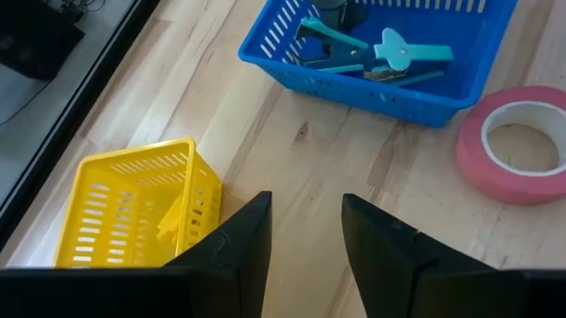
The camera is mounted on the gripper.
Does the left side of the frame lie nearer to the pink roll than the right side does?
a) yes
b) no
b
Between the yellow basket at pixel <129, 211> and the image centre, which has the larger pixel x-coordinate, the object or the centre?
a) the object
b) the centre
b
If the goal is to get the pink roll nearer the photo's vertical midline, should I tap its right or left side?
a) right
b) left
a
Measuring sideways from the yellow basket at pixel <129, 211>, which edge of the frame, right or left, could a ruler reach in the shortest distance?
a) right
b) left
b
